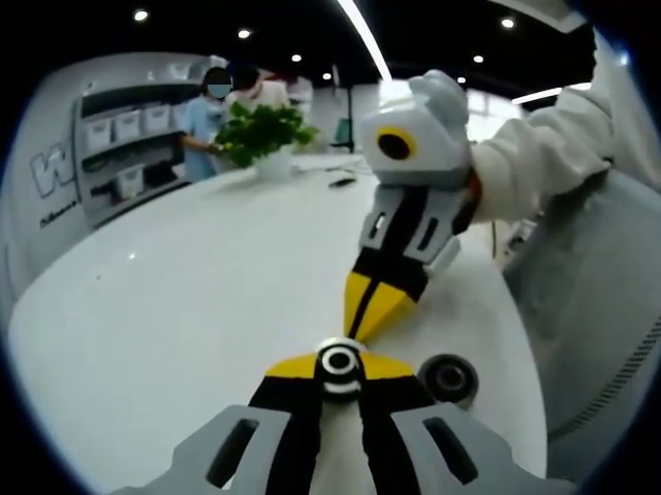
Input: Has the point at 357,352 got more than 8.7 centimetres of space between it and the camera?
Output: Yes.
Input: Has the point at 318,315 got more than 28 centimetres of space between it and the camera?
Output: No.
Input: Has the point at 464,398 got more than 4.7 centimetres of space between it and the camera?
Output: Yes.
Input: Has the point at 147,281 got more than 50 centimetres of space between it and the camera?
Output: No.
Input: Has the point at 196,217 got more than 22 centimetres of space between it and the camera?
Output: Yes.
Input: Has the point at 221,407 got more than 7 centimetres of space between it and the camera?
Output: Yes.
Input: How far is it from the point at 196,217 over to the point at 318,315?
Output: Approximately 42.7 centimetres.
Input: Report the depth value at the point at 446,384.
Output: Approximately 10.1 centimetres.
